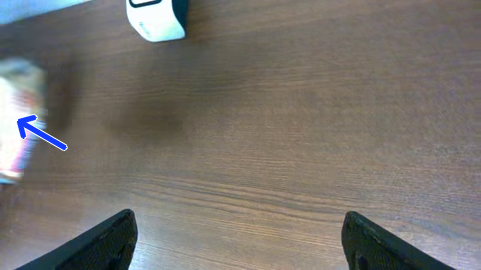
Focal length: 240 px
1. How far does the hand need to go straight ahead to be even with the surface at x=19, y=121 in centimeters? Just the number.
21.5
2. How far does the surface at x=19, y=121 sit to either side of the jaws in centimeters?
left 28.3
